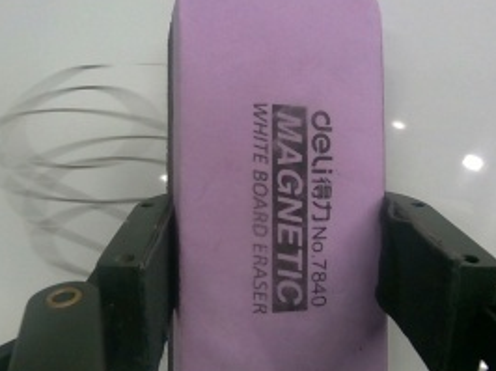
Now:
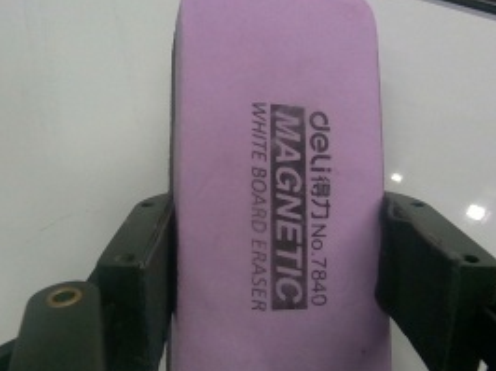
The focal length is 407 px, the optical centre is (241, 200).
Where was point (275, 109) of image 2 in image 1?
moved
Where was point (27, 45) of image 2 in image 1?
out of view
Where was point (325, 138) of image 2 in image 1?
moved
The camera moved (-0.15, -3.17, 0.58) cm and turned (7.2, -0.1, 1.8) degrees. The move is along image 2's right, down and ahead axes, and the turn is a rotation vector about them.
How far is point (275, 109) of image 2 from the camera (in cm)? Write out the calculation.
Same point in image 1: it moved, so can't triangulate
Depth: about 9.1 cm
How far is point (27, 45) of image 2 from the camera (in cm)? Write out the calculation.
Same point in image 1: out of view, so can't triangulate
Depth: about 17.2 cm
